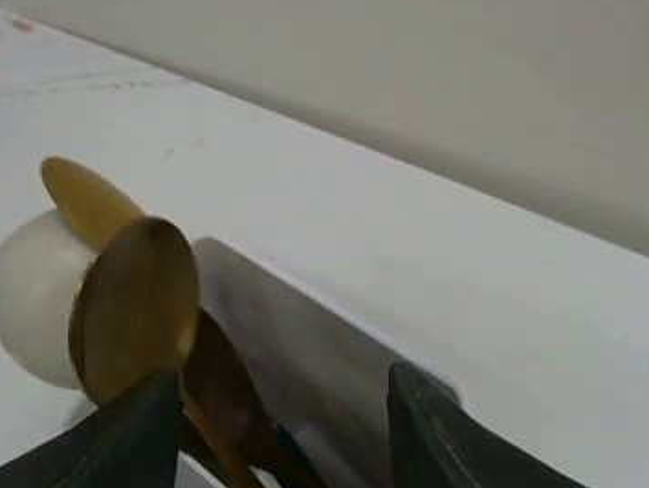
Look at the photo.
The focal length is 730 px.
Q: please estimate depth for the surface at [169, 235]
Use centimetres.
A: 15.5 centimetres
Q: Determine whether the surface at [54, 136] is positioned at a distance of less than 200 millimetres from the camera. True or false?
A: false
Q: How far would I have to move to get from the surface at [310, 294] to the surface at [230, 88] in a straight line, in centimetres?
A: 33.5 centimetres
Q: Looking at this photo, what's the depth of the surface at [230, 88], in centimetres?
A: 49.1 centimetres
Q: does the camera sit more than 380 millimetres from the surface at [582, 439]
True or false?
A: false
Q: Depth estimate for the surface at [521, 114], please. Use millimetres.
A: 357 millimetres
